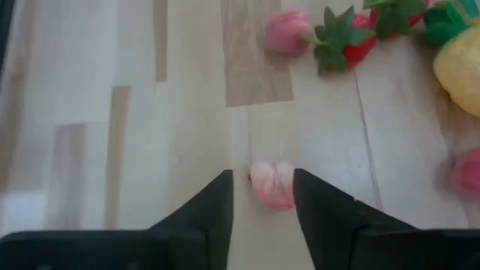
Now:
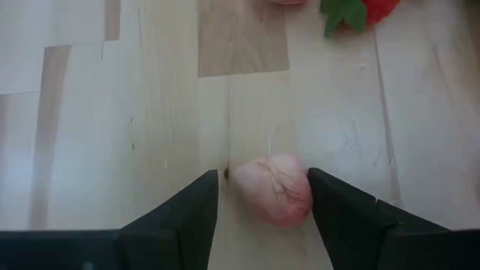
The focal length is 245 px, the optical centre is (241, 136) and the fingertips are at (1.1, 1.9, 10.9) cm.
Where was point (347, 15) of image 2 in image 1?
[333, 61]
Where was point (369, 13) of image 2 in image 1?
[348, 60]
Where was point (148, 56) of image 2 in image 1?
[188, 93]
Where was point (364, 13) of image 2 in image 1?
[344, 60]
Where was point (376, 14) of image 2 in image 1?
[353, 61]
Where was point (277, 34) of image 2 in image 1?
[284, 74]
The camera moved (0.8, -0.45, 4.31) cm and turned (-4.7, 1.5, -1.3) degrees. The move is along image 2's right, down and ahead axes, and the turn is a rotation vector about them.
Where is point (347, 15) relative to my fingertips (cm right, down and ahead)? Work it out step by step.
Match in image 1: (333, 61)
Lens distortion: small
Without the rotation = (333, 61) rotated by (4.7, -1.5, 1.3) degrees = (330, 41)
Shift in y = 41 - 15 = 26 px
Pixels from centre = 41 - 136 = -95 px
Depth = (focal length * move down - pixels from centre * move ahead) / shift = (245 * (-0.45) - (-95) * 4.31) / 26 = (-110.25 - (-409.45)) / 26 = 299.2 / 26 = 11.5 cm
Right of the camera: about 5.1 cm
Down from the camera: about -5.8 cm
From the fingertips = (right, down, depth) - fingertips = (5.1, -5.8, 11.5) - (1.1, 1.9, 10.9) = (4.0, -7.7, 0.6) cm
Is that point where the fingertips would close? no
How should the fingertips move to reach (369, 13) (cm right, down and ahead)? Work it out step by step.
Match in image 1: (348, 60)
Lens distortion: small
Without the rotation = (348, 60) rotated by (4.7, -1.5, 1.3) degrees = (345, 41)
Shift in y = 41 - 13 = 28 px
Pixels from centre = 41 - 136 = -95 px
Depth = (focal length * move down - pixels from centre * move ahead) / shift = (245 * (-0.45) - (-95) * 4.31) / 28 = (-110.25 - (-409.45)) / 28 = 299.2 / 28 = 10.7 cm
Right of the camera: about 5.7 cm
Down from the camera: about -5.5 cm
From the fingertips = (right, down, depth) - fingertips = (5.7, -5.5, 10.7) - (1.1, 1.9, 10.9) = (4.6, -7.4, -0.2) cm
Is that point where the fingertips would close? no
